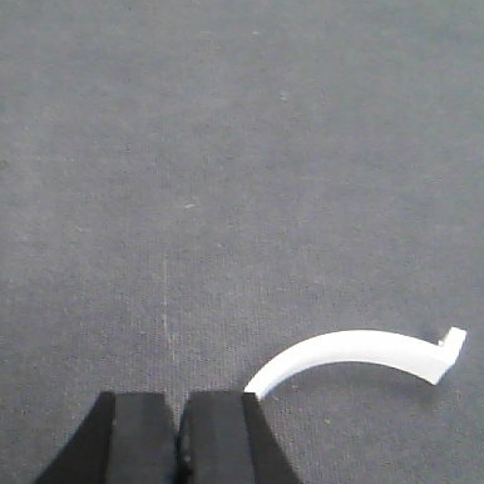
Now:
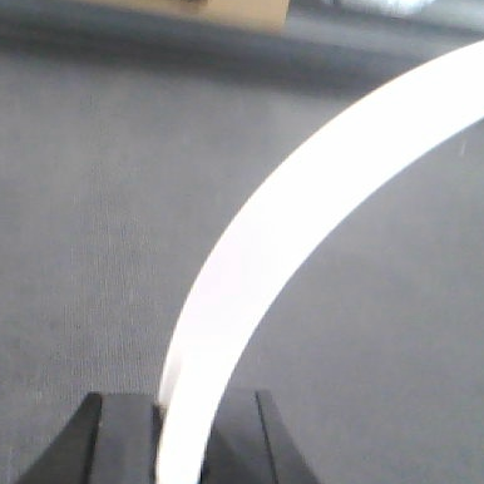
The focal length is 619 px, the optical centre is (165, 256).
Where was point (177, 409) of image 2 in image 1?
moved
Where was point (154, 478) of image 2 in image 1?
moved
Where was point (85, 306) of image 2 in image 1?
[231, 112]
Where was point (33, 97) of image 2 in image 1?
out of view
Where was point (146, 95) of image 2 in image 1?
out of view
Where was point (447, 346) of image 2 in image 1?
out of view
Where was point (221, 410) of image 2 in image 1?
on the gripper
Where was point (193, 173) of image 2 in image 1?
out of view
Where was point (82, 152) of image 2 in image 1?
out of view
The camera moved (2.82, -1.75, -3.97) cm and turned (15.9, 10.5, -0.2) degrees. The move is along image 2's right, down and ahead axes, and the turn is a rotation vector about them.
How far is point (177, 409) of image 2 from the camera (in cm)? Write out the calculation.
In image 1: it moved, so can't triangulate
Estimated depth ≈ 9.5 cm
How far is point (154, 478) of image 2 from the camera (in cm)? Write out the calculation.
In image 1: it moved, so can't triangulate
Estimated depth ≈ 9.2 cm
